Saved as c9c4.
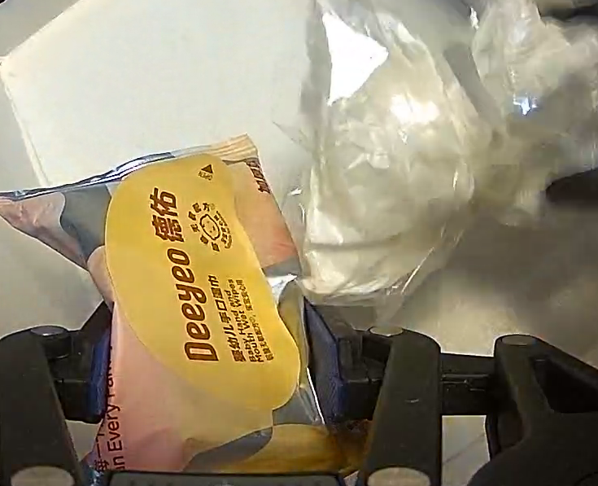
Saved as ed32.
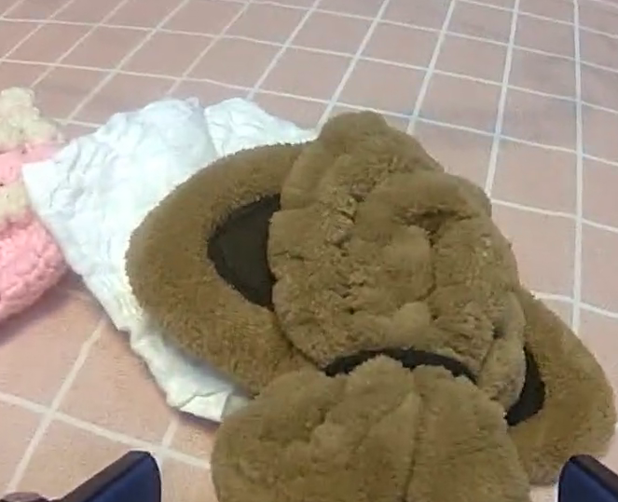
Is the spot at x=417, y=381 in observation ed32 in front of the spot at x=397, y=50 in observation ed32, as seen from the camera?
Yes.

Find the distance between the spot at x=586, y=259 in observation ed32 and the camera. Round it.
9 inches.

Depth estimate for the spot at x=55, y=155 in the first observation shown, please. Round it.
11 inches.

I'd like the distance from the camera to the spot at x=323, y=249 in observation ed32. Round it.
7 inches.

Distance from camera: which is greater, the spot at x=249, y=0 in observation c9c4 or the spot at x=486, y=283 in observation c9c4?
The spot at x=249, y=0 in observation c9c4.

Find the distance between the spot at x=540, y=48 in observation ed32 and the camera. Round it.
14 inches.

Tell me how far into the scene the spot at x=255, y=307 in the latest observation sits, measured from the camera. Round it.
7 inches.

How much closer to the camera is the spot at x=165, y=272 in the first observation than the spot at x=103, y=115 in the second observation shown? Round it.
7 inches.

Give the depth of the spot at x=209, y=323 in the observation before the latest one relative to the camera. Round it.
5 inches.

